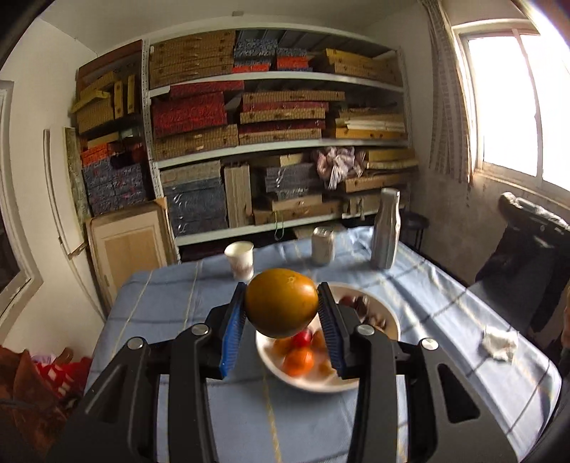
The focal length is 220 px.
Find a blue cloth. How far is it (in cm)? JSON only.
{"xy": [264, 420], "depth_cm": 22.7}
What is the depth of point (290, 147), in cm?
129.1
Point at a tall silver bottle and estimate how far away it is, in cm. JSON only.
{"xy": [387, 224], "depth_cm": 50.1}
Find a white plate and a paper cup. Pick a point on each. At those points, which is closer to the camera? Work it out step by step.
White plate: at (313, 381), depth ~ 27.2 cm
Paper cup: at (238, 253), depth ~ 55.3 cm
Comparison: 27.2 < 55.3
Closer: white plate
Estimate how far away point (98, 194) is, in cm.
111.1
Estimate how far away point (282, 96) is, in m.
1.213
